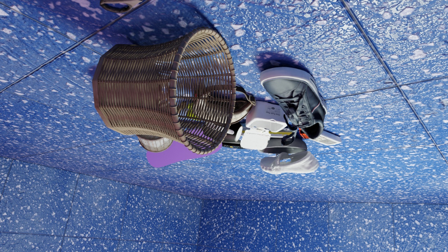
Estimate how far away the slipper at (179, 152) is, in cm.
115.3
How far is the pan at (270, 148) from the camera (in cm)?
113.4
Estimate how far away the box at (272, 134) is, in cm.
105.6
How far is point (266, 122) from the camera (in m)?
0.908
